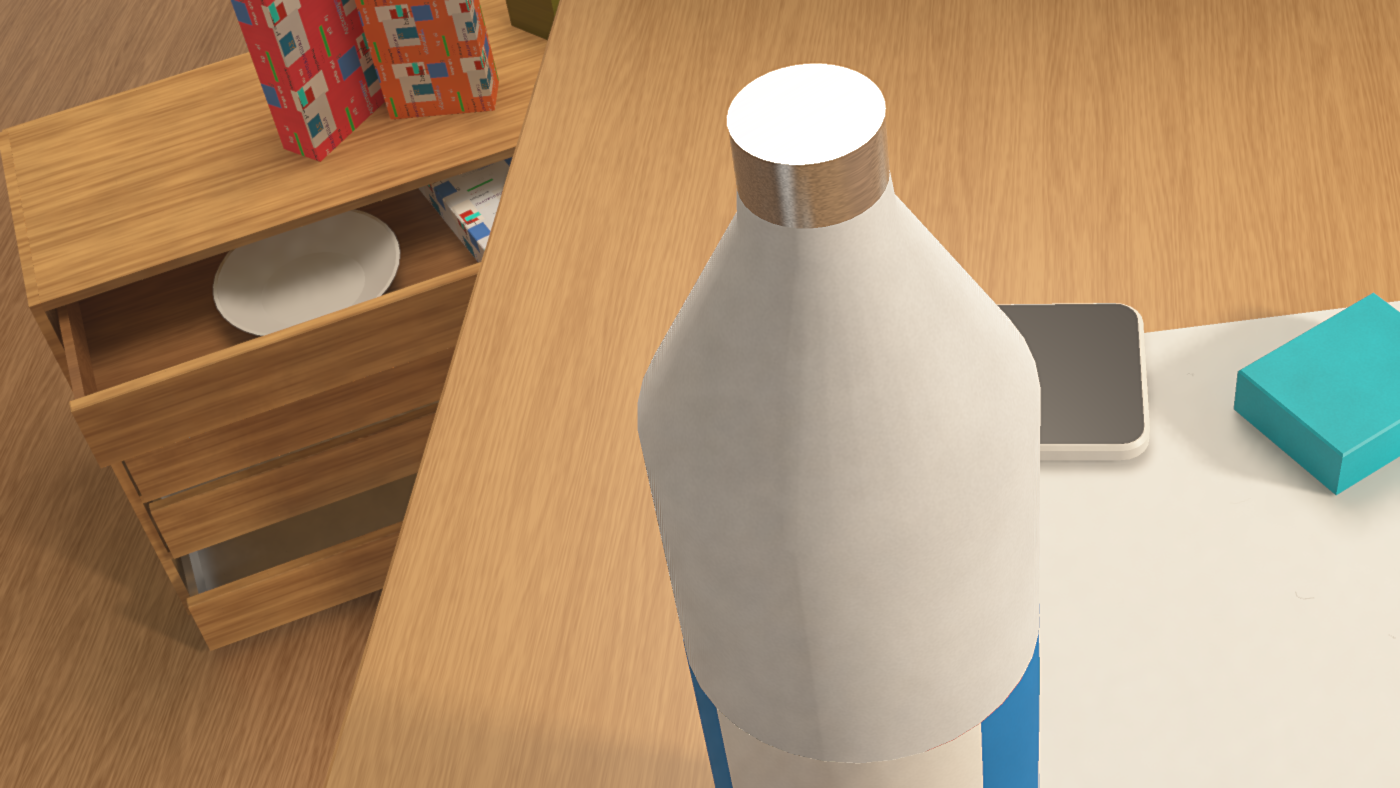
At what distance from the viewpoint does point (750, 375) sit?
39.0 centimetres

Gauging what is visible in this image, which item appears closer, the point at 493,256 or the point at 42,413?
the point at 493,256

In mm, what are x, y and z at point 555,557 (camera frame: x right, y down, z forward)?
(-52, 59, 708)

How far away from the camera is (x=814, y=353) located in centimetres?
38.3

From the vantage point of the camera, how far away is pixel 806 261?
1.235 ft

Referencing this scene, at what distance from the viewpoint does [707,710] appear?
47.7 centimetres

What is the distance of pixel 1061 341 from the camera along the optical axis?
0.74 meters

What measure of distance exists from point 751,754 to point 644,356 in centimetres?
32.3

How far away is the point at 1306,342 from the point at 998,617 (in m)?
0.32

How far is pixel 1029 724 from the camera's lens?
19.07 inches

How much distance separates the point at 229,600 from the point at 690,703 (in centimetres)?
121.0

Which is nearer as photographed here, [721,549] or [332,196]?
[721,549]

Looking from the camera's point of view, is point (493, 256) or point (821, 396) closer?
point (821, 396)

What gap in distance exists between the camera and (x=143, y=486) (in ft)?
5.66

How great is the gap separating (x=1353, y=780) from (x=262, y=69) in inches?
47.66

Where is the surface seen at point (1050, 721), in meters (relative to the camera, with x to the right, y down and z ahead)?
(0.114, 0.106, 0.635)

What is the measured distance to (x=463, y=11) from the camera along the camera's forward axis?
5.249 ft
